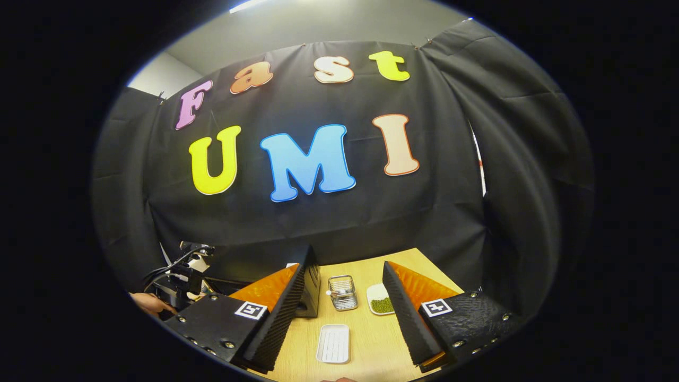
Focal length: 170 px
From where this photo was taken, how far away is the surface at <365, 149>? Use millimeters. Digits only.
638

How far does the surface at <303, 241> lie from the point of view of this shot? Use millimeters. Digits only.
652

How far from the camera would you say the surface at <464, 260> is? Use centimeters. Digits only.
61.2

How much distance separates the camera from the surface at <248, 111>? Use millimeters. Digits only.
575

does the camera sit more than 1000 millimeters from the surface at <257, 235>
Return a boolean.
False

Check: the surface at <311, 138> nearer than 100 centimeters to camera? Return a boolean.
True

